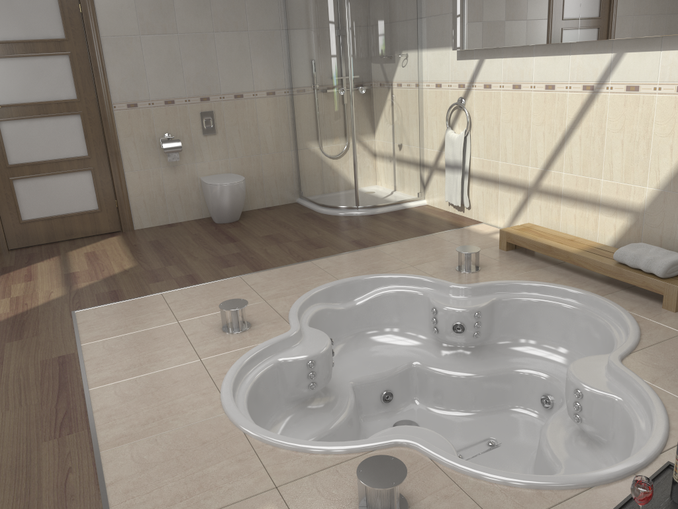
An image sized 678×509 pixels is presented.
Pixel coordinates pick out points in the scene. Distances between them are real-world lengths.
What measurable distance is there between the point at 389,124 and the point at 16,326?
3166 millimetres

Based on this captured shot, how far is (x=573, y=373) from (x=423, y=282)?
3.83 feet

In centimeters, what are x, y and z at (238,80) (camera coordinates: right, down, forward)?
(-89, -153, 516)

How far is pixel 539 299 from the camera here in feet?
10.8

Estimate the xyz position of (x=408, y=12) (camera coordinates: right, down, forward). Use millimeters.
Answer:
(562, -1965, 4768)

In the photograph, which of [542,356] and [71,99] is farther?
[71,99]

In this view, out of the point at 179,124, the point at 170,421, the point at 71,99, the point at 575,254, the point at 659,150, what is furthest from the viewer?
the point at 179,124

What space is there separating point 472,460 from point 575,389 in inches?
28.2

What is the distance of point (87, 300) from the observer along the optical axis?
356 cm

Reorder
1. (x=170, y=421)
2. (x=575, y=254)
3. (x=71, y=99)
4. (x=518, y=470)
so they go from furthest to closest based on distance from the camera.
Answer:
(x=71, y=99) > (x=575, y=254) > (x=518, y=470) > (x=170, y=421)

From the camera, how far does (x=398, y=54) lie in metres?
4.83

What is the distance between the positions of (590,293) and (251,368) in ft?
6.02

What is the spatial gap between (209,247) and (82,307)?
3.91ft

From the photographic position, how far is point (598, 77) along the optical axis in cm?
344

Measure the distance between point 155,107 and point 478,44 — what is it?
264 cm

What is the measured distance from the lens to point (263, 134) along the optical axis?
5.39 metres

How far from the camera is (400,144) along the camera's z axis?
16.6 feet

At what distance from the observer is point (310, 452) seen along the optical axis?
6.68 ft

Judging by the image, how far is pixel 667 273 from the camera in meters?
2.94

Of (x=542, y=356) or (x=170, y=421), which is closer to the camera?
(x=170, y=421)

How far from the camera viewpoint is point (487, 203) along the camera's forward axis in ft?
14.9

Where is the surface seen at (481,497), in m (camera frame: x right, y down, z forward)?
(0.43, 0.74, 1.78)

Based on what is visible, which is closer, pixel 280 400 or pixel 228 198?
pixel 280 400
